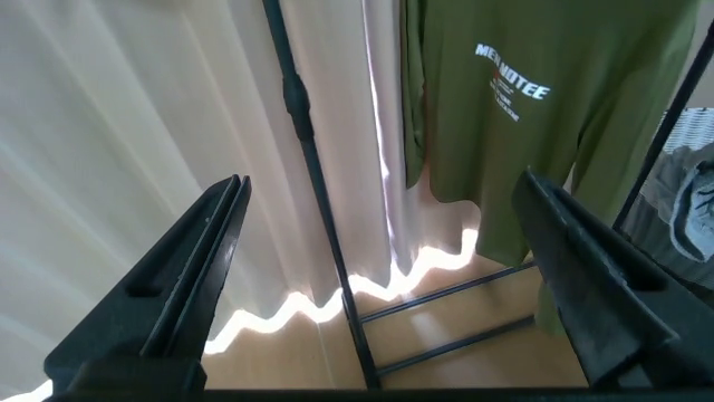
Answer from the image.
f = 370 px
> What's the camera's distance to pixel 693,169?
It's roughly 68.8 cm from the lens.
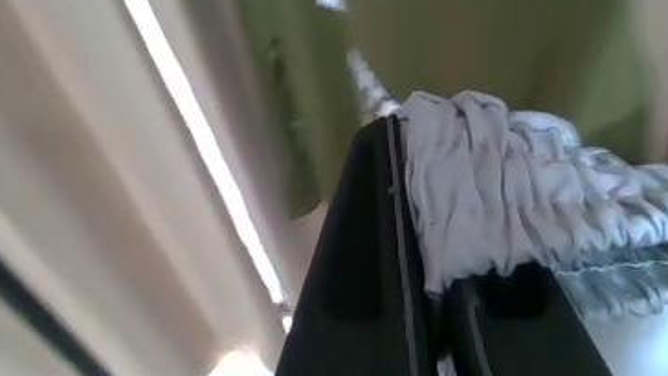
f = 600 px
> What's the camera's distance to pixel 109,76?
It's roughly 58.2 cm from the lens.
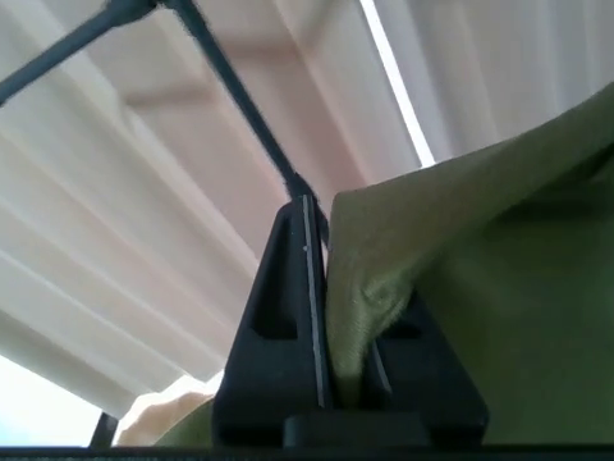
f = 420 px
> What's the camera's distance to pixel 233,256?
It's roughly 98.2 cm from the lens.
